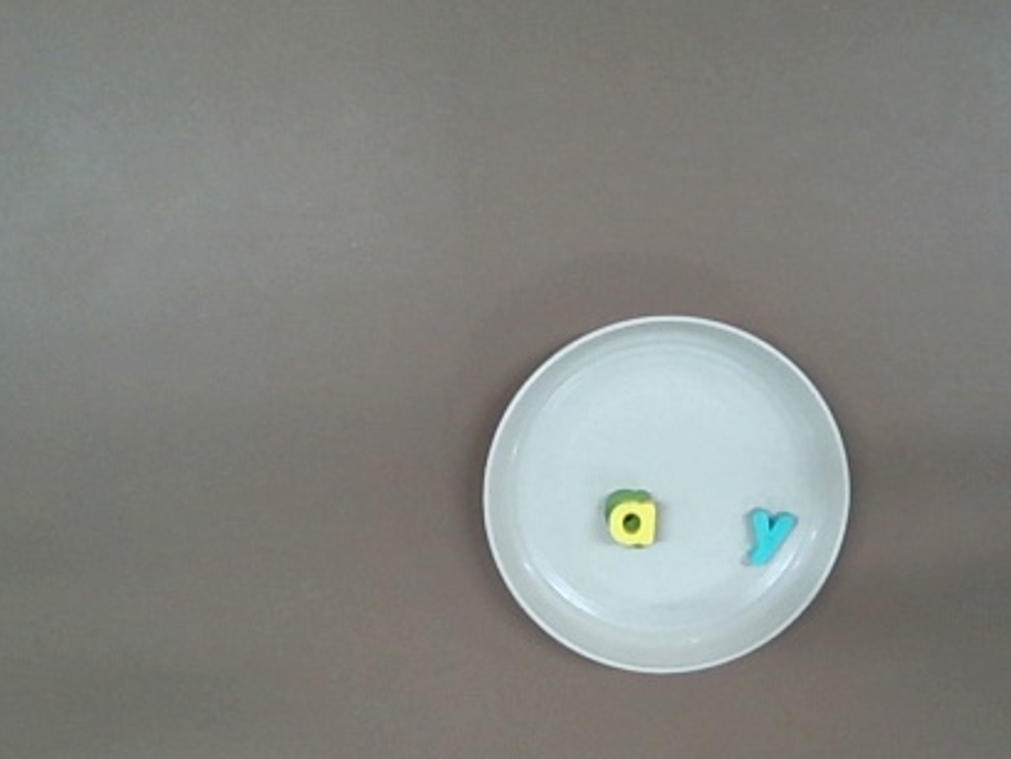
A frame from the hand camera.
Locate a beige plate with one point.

(x=646, y=619)

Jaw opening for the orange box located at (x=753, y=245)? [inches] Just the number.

not in the image

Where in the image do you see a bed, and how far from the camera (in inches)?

no bed in view

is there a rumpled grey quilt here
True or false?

false

